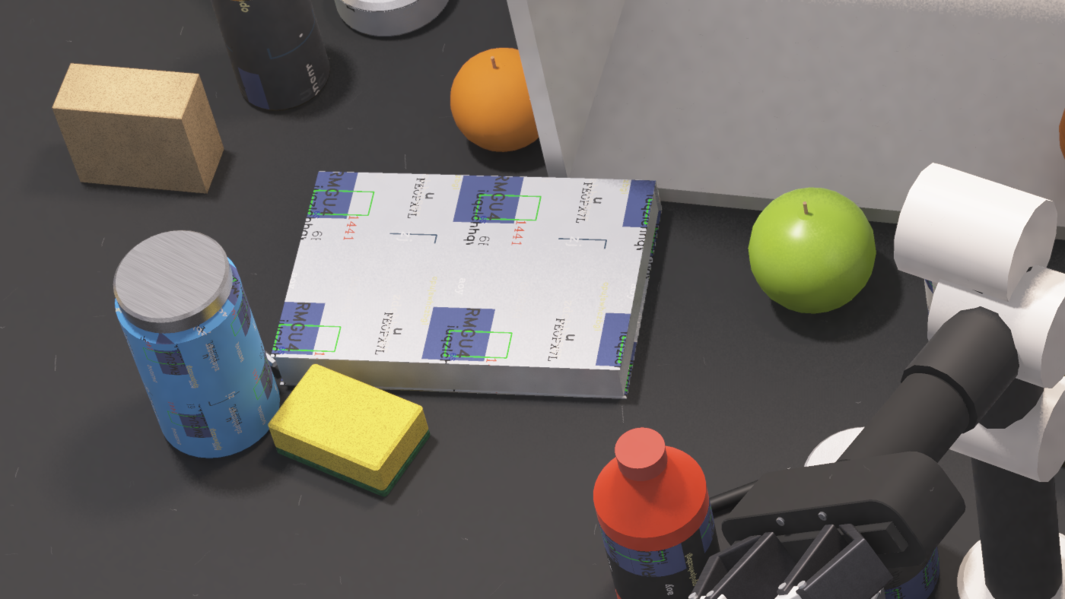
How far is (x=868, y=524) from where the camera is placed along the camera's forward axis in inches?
74.07

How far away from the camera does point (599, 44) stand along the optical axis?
260.0 centimetres

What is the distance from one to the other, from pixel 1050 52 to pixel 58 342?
701mm

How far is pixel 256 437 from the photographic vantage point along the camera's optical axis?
2.467 m

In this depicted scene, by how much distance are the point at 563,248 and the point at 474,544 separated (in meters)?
0.222

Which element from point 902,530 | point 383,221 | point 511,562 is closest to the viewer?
point 902,530

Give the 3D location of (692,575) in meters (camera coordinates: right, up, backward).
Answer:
(0.097, -0.168, -2.297)

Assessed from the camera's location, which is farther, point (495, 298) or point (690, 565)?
point (495, 298)

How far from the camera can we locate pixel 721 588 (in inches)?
75.27

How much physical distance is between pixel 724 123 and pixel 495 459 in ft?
0.988

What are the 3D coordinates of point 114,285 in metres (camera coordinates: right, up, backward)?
(-0.264, 0.009, -2.386)

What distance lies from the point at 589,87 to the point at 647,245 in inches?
5.43

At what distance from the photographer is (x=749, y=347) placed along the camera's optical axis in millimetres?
2462

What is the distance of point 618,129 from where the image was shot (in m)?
2.580

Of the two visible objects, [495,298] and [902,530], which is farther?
[495,298]

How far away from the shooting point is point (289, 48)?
2611mm

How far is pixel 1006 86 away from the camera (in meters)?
2.550
